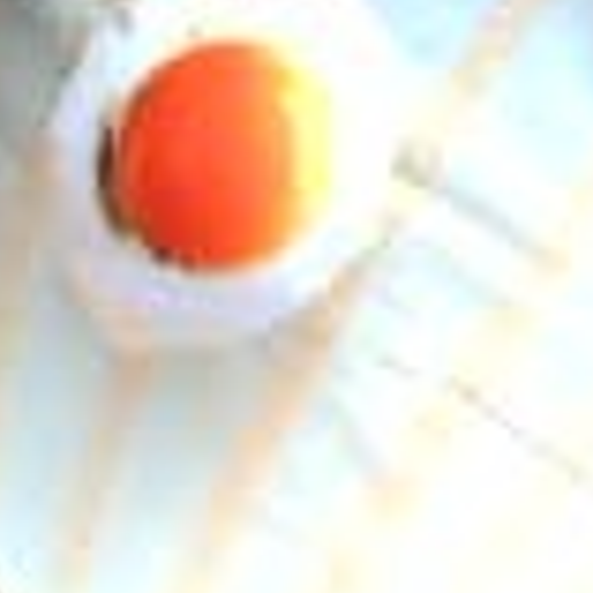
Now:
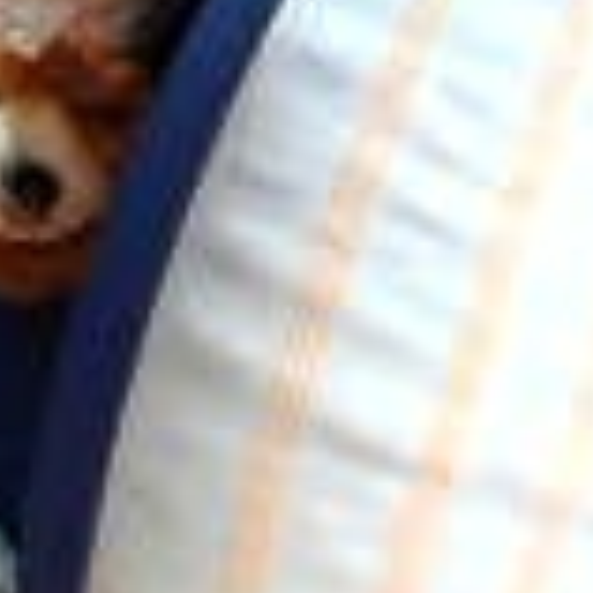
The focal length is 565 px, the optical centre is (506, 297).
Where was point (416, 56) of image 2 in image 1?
out of view
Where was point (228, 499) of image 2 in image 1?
out of view
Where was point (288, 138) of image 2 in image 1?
out of view
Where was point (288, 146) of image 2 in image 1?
out of view
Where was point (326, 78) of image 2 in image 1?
out of view
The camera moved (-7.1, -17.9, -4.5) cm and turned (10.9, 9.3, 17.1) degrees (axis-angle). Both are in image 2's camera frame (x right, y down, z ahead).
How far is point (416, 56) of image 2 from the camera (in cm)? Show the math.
In image 1: out of view, so can't triangulate
Depth by eye ≈ 21.8 cm
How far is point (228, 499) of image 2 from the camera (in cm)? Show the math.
In image 1: out of view, so can't triangulate
Depth by eye ≈ 19.8 cm
